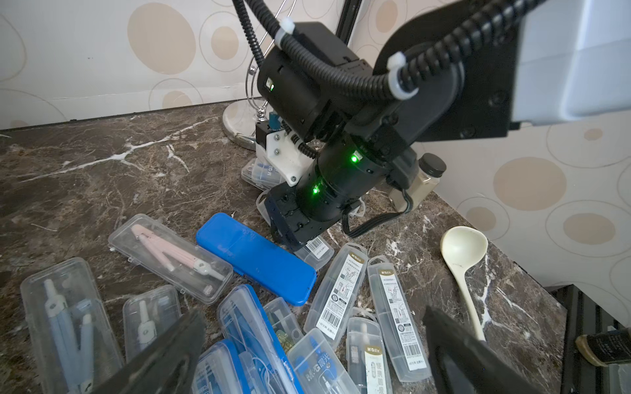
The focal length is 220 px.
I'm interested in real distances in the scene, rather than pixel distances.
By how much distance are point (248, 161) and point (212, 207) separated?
0.364ft

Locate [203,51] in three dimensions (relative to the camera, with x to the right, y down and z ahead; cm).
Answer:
(-21.6, -27.2, 43.9)

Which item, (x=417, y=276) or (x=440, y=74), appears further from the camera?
(x=417, y=276)

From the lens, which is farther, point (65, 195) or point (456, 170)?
point (456, 170)

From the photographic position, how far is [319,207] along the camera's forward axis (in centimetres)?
21.4

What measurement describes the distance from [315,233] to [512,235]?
19.50 inches

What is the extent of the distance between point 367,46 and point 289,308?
2.005 feet

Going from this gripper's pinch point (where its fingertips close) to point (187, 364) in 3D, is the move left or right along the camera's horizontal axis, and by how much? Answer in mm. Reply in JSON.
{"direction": "left", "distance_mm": 47}

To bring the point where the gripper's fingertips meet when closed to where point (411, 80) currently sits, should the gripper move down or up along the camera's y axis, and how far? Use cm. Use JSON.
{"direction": "up", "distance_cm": 9.9}

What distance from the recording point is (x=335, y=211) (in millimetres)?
213

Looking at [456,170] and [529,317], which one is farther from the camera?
[456,170]

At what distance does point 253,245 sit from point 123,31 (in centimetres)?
38.4

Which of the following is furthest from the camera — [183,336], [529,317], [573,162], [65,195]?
[573,162]

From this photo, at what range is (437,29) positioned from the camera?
0.095 m

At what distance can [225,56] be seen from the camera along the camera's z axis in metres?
0.471

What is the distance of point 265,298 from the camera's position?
267 millimetres

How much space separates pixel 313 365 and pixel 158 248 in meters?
0.209

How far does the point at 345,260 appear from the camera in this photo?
30.7cm

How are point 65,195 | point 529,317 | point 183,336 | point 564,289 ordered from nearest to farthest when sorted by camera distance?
point 183,336 < point 65,195 < point 529,317 < point 564,289

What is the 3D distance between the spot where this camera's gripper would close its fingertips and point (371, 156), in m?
0.102

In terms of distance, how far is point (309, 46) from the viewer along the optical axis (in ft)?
0.494

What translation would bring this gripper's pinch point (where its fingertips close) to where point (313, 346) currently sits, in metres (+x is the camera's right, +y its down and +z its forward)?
(0.001, 0.092, 0.128)

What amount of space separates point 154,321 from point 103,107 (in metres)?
0.383

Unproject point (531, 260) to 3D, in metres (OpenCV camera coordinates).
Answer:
(0.465, 0.127, 0.468)

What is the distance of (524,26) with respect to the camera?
8.6 cm

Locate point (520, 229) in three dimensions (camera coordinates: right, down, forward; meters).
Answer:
(0.437, 0.064, 0.464)

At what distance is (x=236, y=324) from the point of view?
8.28 inches
